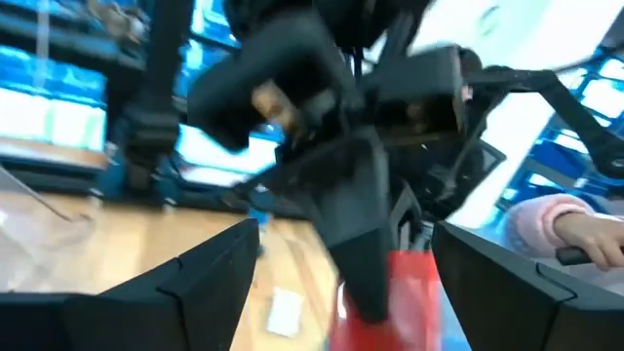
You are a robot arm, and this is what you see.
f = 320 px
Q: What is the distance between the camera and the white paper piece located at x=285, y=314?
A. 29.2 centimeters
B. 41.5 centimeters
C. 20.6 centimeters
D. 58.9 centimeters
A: B. 41.5 centimeters
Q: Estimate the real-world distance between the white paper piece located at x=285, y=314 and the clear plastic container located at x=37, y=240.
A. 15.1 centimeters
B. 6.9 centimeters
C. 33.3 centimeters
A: C. 33.3 centimeters
